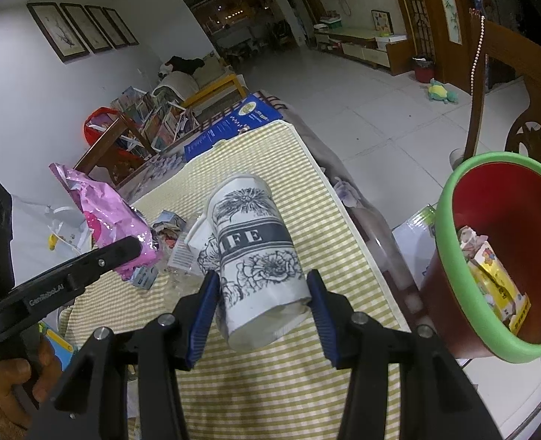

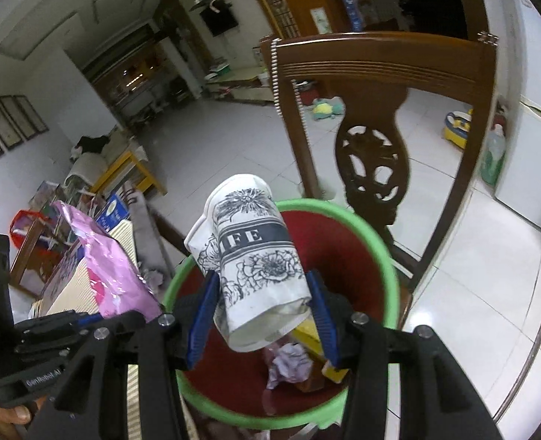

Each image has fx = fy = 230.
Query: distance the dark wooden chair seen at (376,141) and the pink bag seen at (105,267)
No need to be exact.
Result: around 41 centimetres
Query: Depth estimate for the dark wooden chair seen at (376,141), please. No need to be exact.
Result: around 35 centimetres
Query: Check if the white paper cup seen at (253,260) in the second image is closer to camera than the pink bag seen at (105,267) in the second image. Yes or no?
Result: yes
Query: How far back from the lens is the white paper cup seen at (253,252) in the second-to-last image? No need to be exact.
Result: around 11 centimetres
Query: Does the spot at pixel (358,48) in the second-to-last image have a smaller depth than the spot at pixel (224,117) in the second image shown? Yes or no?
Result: yes
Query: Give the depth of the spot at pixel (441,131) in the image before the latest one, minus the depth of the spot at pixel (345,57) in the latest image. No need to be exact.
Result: 91 centimetres
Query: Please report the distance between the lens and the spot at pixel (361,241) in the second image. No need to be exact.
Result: around 21 centimetres
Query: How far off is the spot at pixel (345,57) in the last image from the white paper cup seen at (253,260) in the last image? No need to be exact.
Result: around 34 centimetres
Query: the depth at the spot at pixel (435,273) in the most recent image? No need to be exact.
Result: around 80 centimetres
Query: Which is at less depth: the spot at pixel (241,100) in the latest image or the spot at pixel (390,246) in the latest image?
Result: the spot at pixel (390,246) in the latest image
